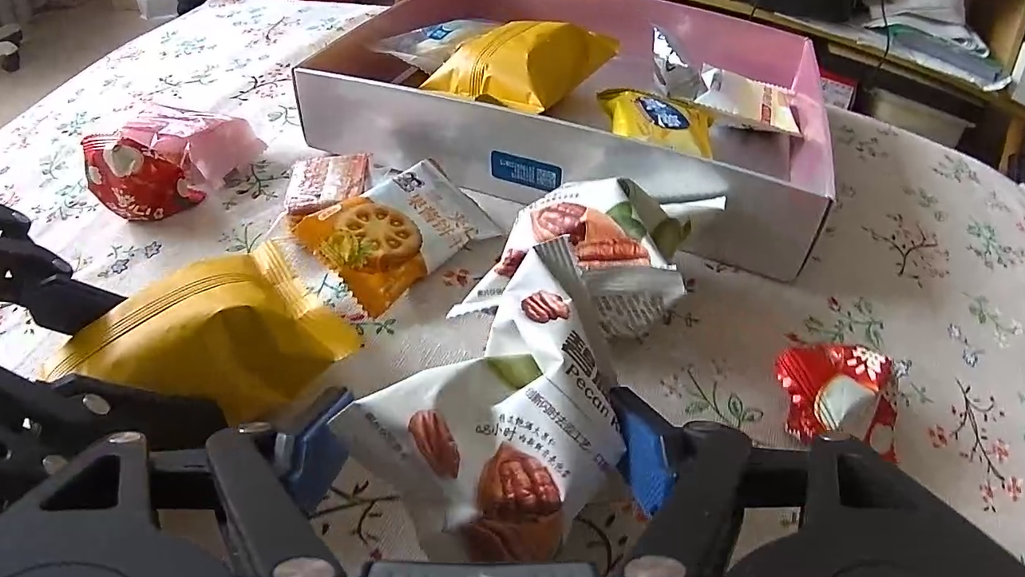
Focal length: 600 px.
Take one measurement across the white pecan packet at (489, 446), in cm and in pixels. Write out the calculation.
Actual size ≈ 5.6 cm
Opposite edges: (410, 514), (607, 348)
Apparent size = √((607 - 410)² + (514 - 348)²) = 258 px
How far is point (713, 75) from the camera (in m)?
0.32
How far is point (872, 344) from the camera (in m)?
0.20
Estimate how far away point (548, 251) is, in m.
0.14
